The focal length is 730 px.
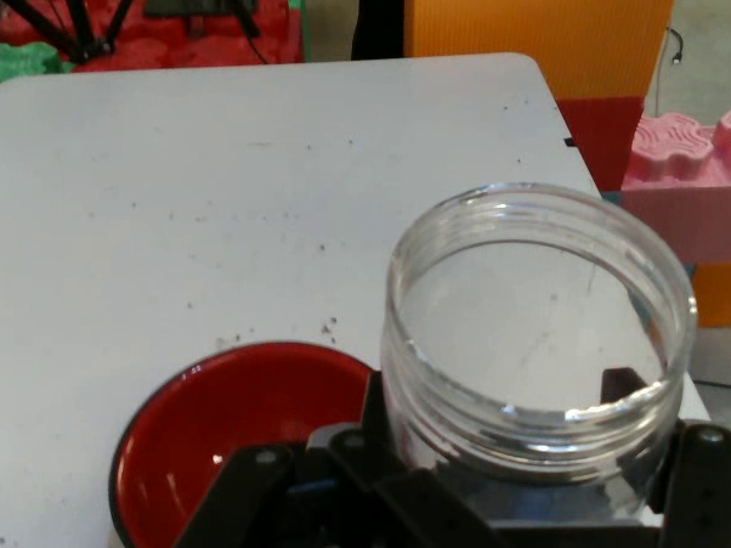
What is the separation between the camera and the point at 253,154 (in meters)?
0.689

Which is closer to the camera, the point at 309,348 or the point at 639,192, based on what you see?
the point at 309,348

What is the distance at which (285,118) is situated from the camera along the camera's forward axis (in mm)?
736

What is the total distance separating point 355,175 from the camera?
66.0 cm

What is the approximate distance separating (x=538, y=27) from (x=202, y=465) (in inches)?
26.40

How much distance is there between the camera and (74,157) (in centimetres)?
69.0

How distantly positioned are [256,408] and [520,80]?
1.645ft

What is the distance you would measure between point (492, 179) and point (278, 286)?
0.222 meters

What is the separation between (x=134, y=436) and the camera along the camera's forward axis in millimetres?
382

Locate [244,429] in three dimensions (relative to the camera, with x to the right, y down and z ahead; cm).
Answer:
(-7.1, 9.1, 43.1)

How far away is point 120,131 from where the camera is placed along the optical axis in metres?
0.723

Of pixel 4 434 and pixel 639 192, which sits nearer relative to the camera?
pixel 4 434

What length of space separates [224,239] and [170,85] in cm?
27.6

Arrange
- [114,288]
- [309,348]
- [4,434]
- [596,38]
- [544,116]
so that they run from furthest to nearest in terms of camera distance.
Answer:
[596,38]
[544,116]
[114,288]
[4,434]
[309,348]

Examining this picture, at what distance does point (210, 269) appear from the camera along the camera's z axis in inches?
22.43

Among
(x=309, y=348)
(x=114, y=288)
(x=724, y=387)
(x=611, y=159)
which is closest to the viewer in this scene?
(x=309, y=348)

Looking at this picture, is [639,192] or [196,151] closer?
[196,151]

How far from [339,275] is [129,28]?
2.107ft

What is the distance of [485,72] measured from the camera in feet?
2.605

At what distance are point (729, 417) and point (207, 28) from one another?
38.00 inches

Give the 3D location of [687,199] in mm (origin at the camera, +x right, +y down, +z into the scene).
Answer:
(458, -105, 1055)

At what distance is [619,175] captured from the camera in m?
1.015

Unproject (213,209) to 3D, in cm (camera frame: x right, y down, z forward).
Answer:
(-13.0, -5.5, 62.8)
